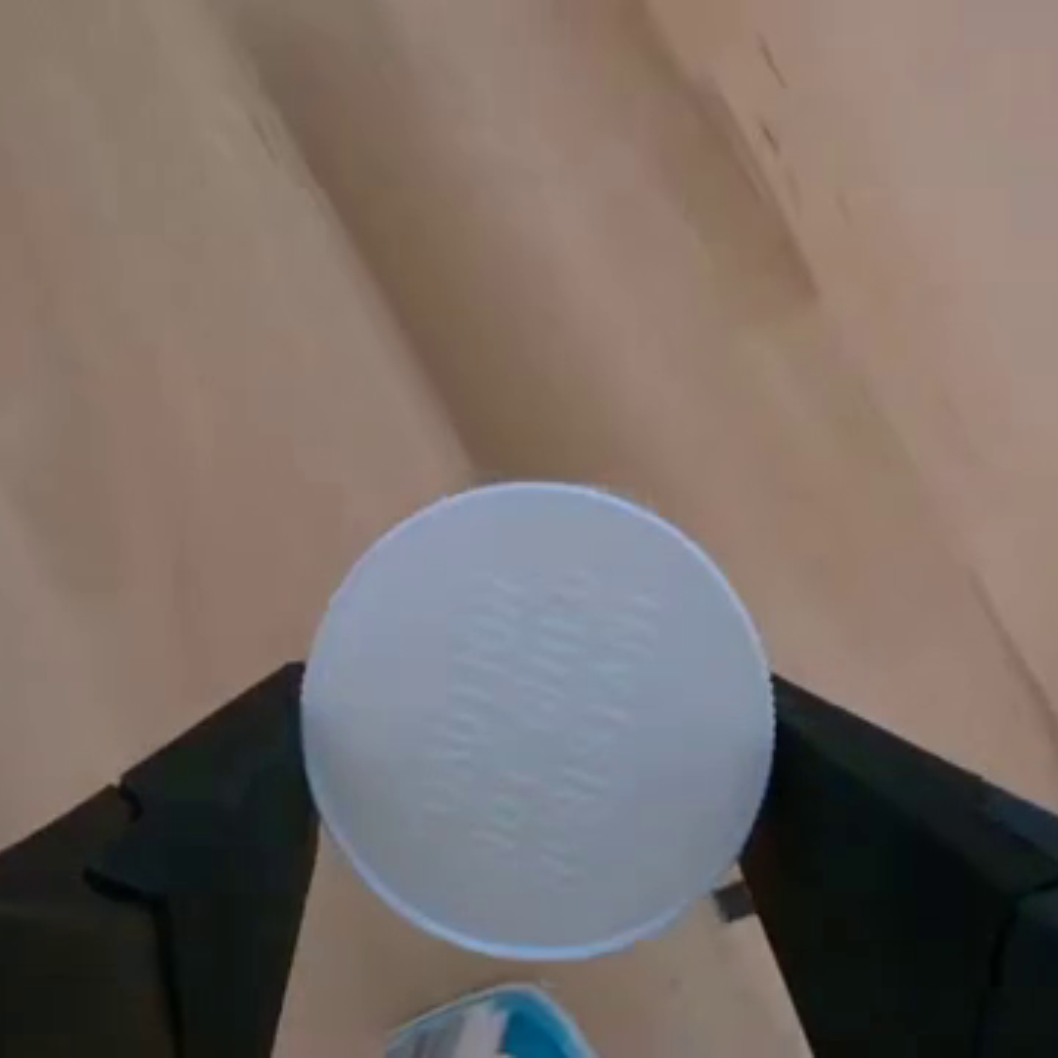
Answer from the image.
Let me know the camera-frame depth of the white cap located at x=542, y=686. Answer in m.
around 0.092 metres

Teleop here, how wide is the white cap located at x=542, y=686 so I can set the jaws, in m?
around 0.044 metres

